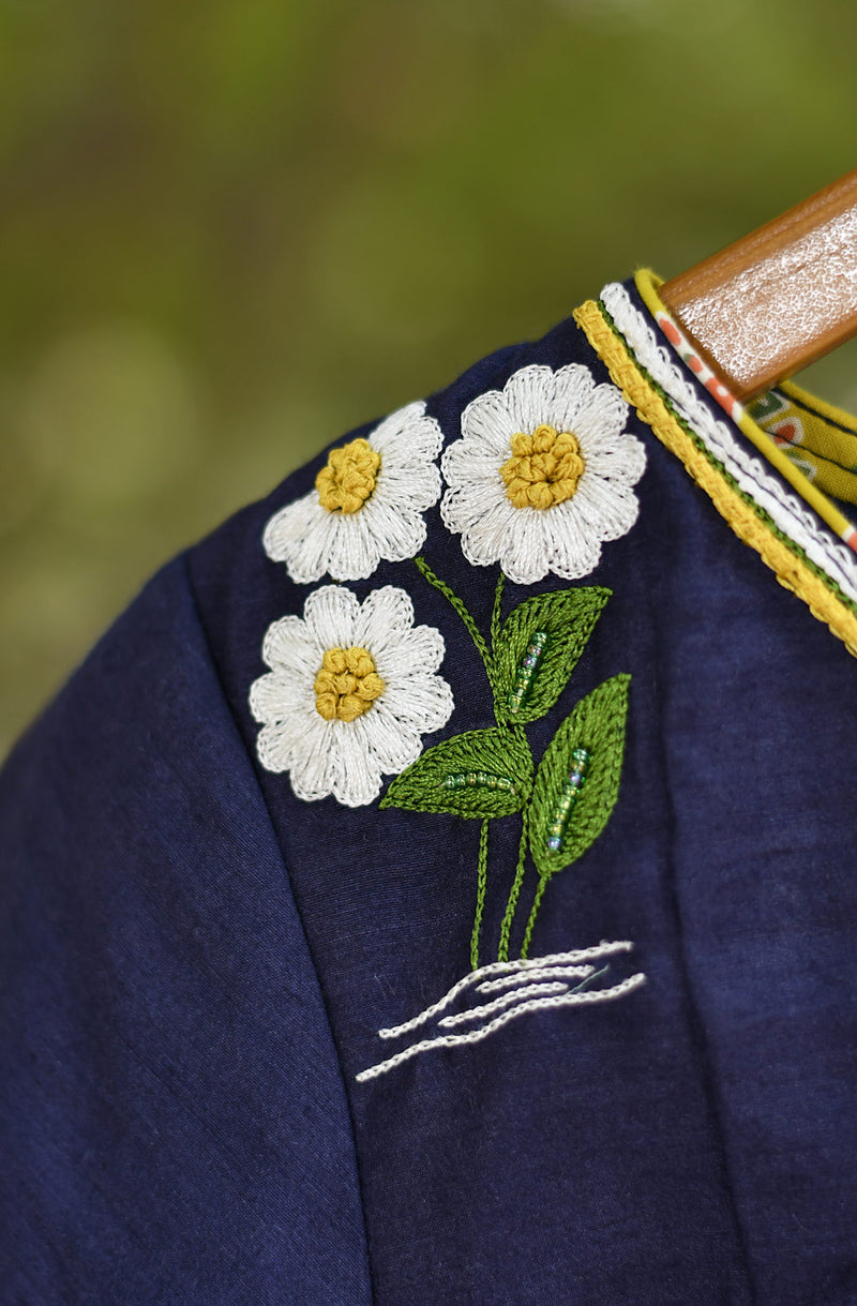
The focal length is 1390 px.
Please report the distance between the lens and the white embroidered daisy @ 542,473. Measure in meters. approximately 0.263 m
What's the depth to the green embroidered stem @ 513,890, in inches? approximately 10.5 in
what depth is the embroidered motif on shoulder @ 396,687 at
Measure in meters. approximately 0.277 m
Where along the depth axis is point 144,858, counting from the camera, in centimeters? approximately 29.1 cm
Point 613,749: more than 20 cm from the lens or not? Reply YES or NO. YES
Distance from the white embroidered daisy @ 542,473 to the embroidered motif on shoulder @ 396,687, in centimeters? approximately 5.2 cm
